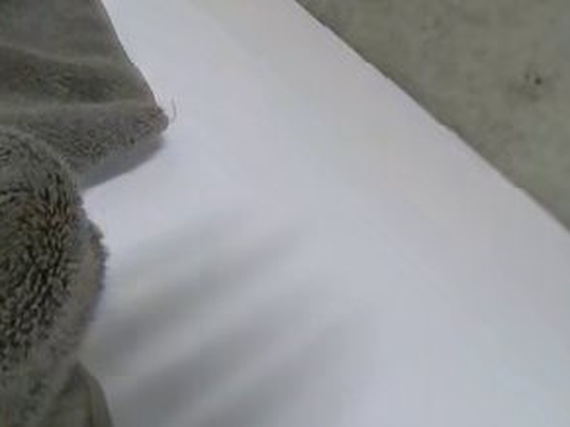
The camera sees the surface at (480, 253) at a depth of 544 mm.
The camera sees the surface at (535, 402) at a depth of 443 mm.
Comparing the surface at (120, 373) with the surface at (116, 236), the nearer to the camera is the surface at (120, 373).
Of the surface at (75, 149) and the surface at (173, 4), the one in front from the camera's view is the surface at (75, 149).
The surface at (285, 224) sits 440 mm from the camera.
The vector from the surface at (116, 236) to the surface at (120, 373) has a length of 77 mm.
